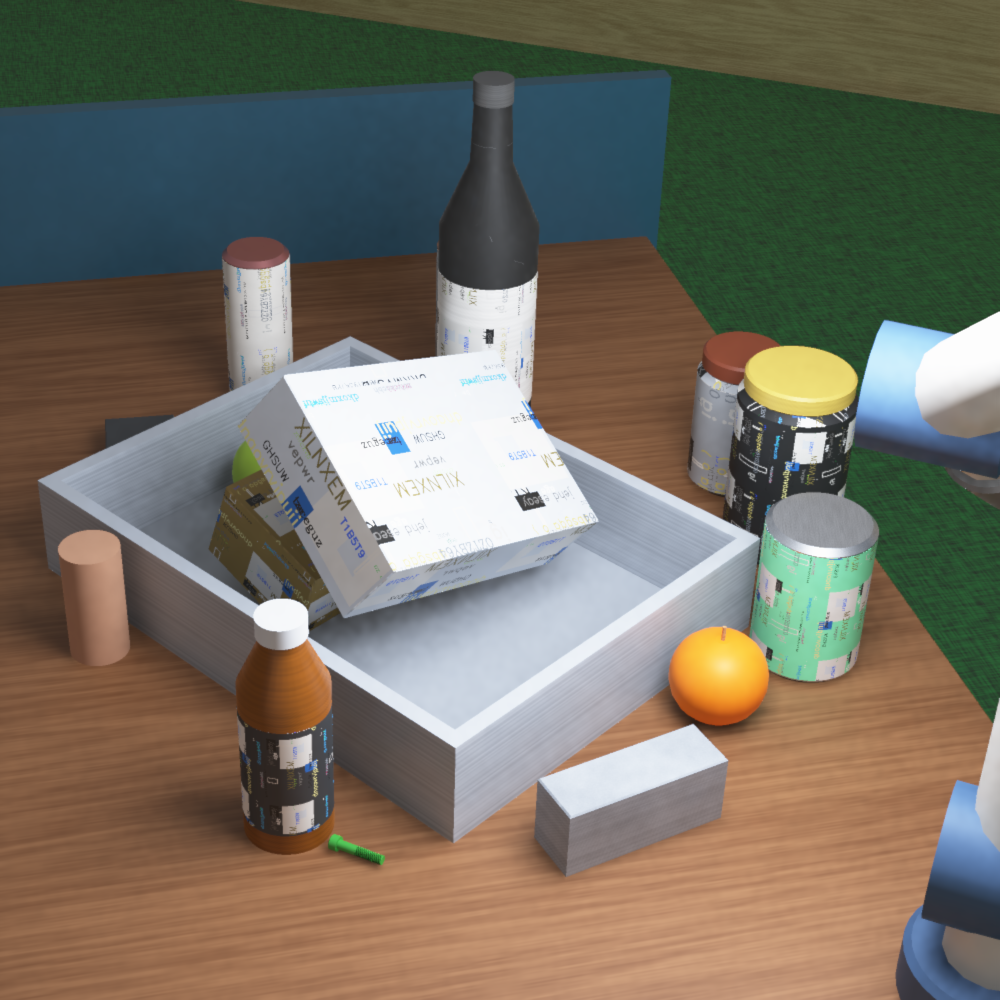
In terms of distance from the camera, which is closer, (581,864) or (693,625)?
(581,864)

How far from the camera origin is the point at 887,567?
248.1 cm

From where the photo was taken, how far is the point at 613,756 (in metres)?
1.098

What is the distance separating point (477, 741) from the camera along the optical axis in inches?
42.31

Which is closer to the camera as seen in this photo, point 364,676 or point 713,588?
point 364,676

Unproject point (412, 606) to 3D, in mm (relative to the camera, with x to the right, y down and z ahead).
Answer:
(-61, 75, 1291)

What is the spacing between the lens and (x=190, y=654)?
122.8 centimetres

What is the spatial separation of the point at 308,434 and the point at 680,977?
1.294ft

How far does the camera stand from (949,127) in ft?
12.502

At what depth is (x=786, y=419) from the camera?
4.191ft

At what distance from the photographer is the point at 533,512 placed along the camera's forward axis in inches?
48.43

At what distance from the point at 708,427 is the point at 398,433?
30.6 cm

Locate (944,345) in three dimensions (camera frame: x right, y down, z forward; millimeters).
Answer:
(240, -84, 996)

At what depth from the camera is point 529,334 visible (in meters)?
1.421

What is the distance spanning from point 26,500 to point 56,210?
14.68 inches

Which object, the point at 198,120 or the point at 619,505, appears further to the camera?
the point at 198,120

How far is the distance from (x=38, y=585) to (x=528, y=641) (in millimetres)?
350
